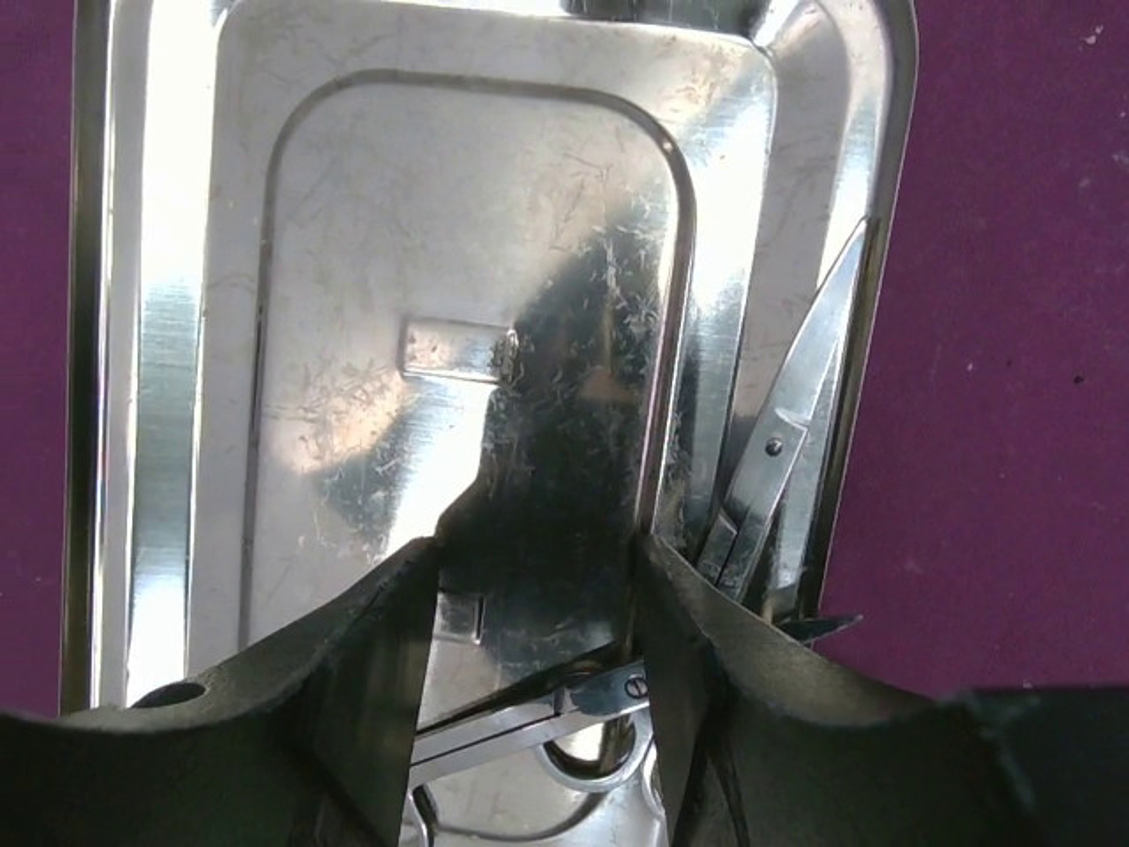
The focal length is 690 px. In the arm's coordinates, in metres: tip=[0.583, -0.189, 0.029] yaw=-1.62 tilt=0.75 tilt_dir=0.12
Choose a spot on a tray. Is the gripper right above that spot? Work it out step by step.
Tray: at (480, 256)
Where the gripper would land: (542, 536)
Error right in the picture ≈ -0.013 m
Error up in the picture ≈ 0.060 m
Picture right, in the arm's axes = (cos(yaw), sin(yaw)) = (cos(-1.62), sin(-1.62)) = (-0.049, -0.999)
Picture up, in the arm's axes = (-sin(yaw), cos(yaw)) = (0.999, -0.049)
Move = error right × picture right + error up × picture up = -0.013 × (-0.049, -0.999) + 0.060 × (0.999, -0.049) = (0.061, 0.010) m
New position = tip + move = (0.583, -0.189) + (0.061, 0.010) = (0.644, -0.179) m
Length of the move = √(0.061² + 0.010²) = 0.062 m
Lined up (within 0.02 m)? 0.062 ≥ 0.02, so no
